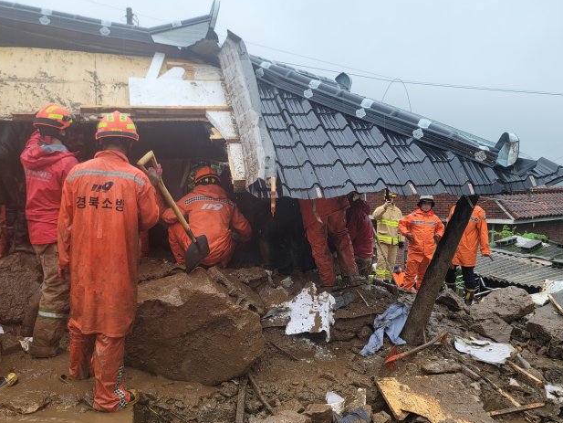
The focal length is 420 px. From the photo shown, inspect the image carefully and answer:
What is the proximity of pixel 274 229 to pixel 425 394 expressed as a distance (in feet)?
9.10

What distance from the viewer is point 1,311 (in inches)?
164

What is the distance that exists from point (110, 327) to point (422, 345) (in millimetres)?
3445

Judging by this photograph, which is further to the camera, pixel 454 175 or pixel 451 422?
pixel 454 175

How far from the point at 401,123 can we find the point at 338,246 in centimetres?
177

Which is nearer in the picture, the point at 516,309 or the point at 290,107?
the point at 290,107

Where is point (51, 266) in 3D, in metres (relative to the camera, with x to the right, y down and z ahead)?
(-2.21, 0.53, 3.84)

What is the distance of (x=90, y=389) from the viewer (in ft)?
11.1

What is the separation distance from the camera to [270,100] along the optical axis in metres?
4.62

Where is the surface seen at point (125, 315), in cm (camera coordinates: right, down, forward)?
(-128, 85, 329)

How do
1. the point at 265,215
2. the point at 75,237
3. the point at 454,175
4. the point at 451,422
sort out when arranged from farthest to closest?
the point at 265,215 > the point at 454,175 > the point at 451,422 > the point at 75,237

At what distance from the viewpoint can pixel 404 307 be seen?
17.4 ft

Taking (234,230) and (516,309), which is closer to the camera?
(234,230)

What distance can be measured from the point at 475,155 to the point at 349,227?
2410 mm

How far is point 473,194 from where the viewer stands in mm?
4506

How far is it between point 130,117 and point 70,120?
1.92 feet

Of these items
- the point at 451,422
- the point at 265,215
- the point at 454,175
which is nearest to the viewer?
the point at 451,422

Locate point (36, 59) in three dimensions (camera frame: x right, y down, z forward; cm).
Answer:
(-269, -166, 444)

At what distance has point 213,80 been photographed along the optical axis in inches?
189

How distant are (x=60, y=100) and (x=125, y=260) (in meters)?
2.08

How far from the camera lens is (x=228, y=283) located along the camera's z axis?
13.8 feet

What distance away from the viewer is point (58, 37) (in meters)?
4.54

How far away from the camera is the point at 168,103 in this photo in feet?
14.6
